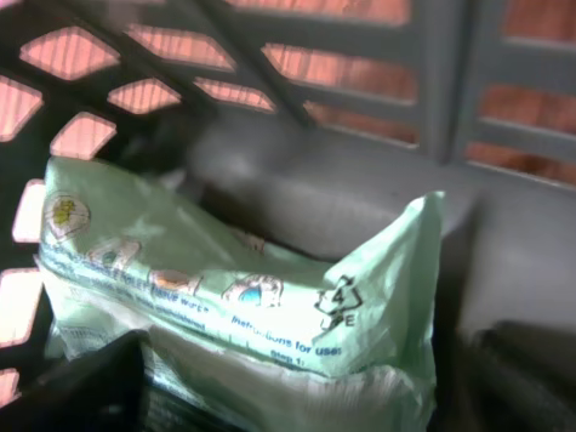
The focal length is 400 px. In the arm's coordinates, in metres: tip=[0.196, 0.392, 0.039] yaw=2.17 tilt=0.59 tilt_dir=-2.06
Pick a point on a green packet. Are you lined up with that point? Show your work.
Green packet: pixel (329, 318)
Spot straight below the gripper: (302, 356)
Gap right in the image ≈ 0.012 m
Gap up in the image ≈ 0.015 m
Image right, in the arm's axes = (cos(yaw), sin(yaw)) = (cos(2.17), sin(2.17)) = (-0.564, 0.826)
Image up, in the arm's axes = (-sin(yaw), cos(yaw)) = (-0.826, -0.564)
Move = gap right · image right + gap up · image up = 0.012 · (-0.564, 0.826) + 0.015 · (-0.826, -0.564) = (-0.019, 0.001) m
Target = tip + move = (0.196, 0.392) + (-0.019, 0.001) = (0.177, 0.393) m
Length of the move = √((-0.019)² + 0.001²) = 0.019 m
Lined up (within 0.02 m)? 0.019 < 0.02, so yes
